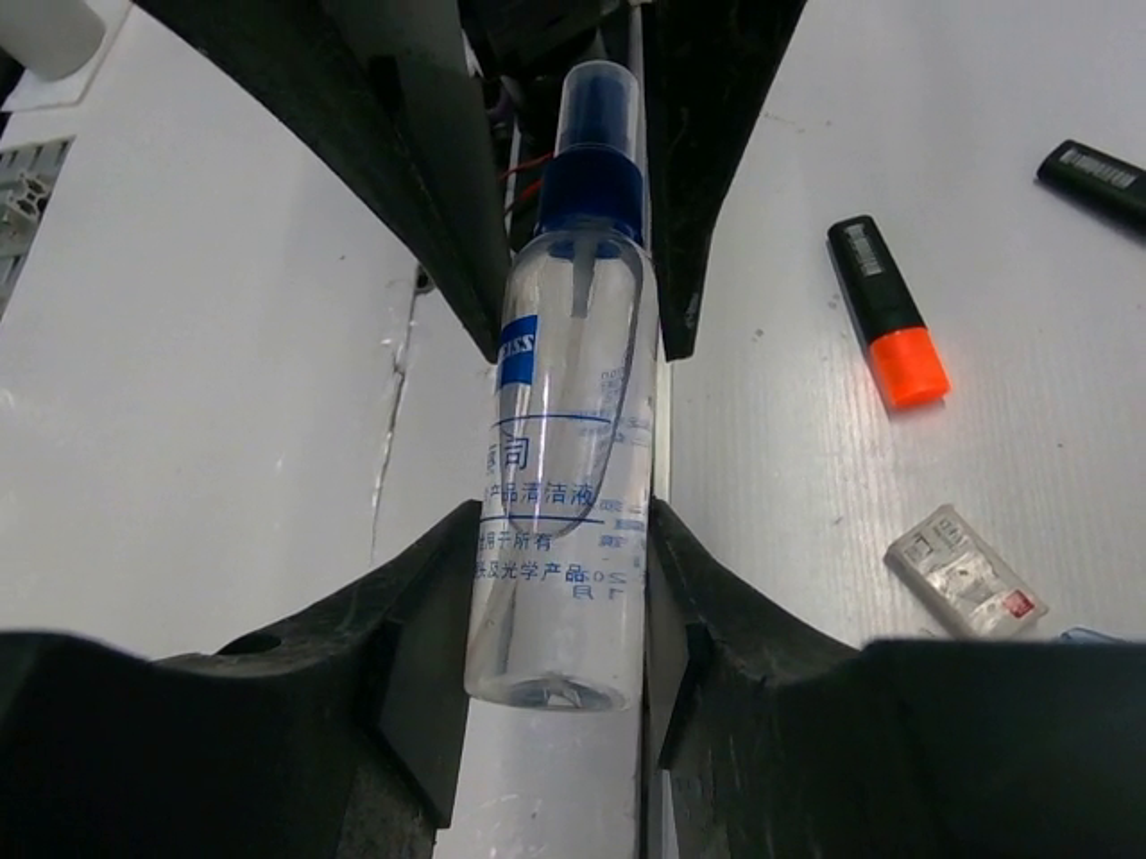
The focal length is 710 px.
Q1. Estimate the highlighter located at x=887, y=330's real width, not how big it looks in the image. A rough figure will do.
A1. 3 cm

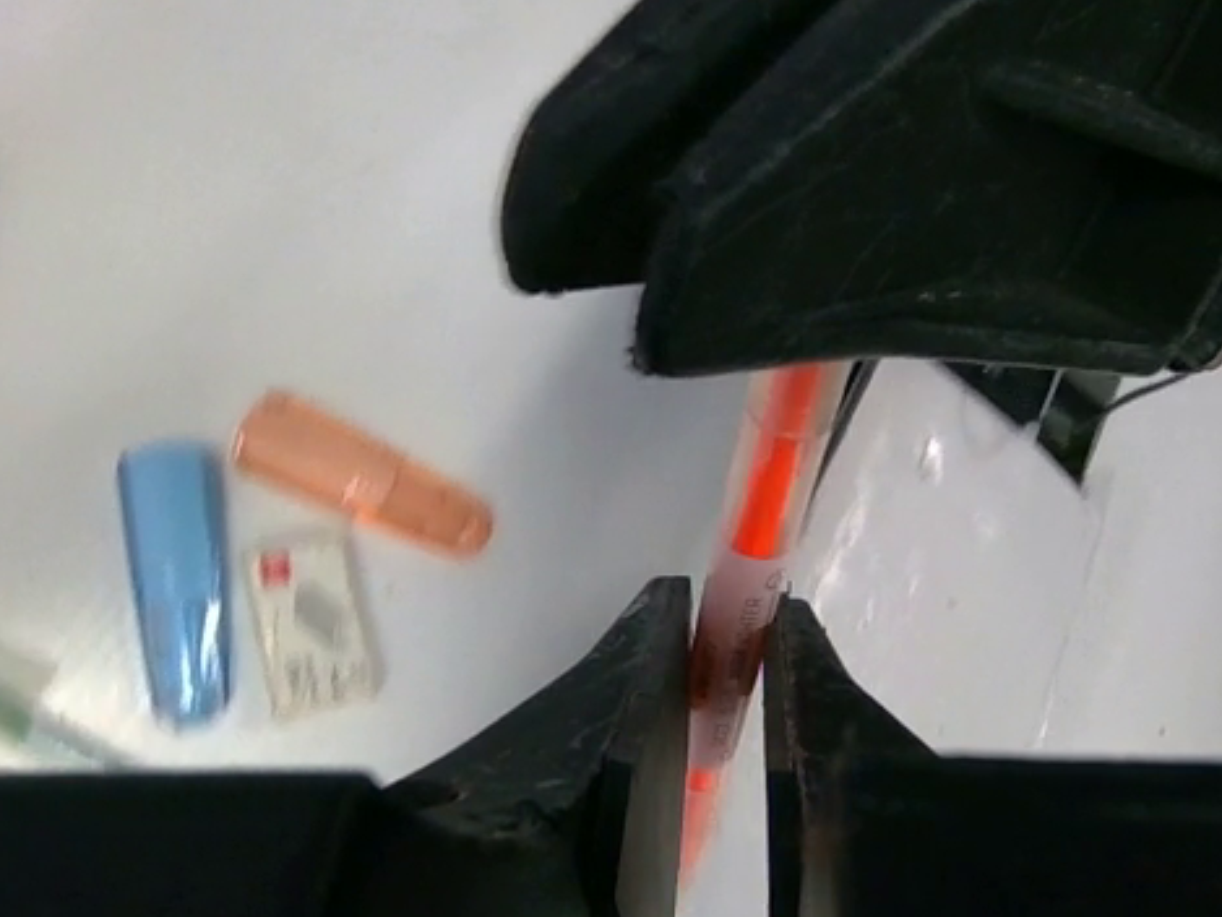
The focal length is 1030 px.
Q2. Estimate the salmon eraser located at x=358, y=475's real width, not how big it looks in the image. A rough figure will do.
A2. 3 cm

